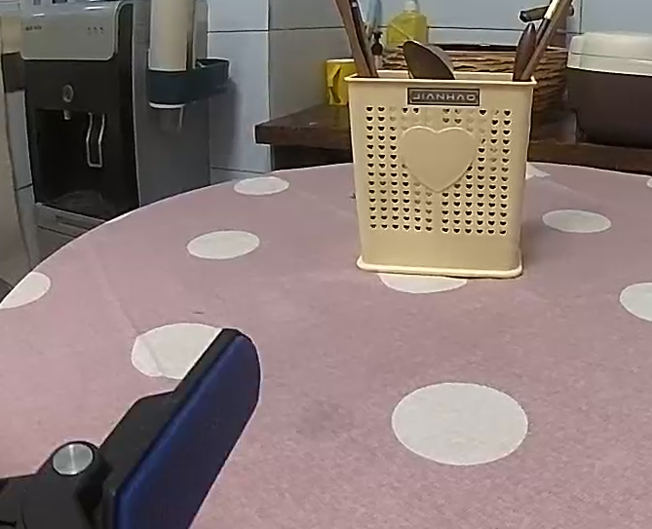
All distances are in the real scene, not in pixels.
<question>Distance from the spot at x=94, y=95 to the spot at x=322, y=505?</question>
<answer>~100.0 centimetres</answer>
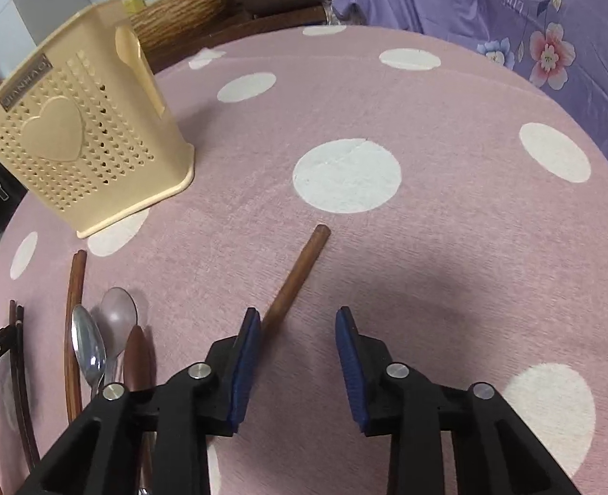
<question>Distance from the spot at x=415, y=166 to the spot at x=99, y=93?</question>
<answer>~20.6 centimetres</answer>
